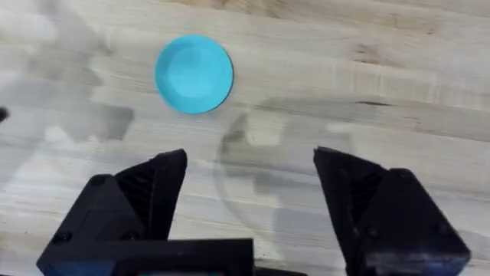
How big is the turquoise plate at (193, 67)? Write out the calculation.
Physical span ≈ 11.4 cm
Opposite edges: (194, 34), (194, 113)
Span in the image = 113 - 34 = 79 px
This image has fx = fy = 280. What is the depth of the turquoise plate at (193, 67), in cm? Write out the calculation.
Depth = focal length · physical span / span in the image = 280 · 11.4 / 79 = 40.4 cm
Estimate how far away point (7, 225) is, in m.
0.434
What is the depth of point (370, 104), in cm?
42.2
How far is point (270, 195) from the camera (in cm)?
43.1
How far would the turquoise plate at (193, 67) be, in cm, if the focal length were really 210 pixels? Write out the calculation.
Depth = focal length · physical span / span in the image = 210 · 11.4 / 79 = 30.3 cm
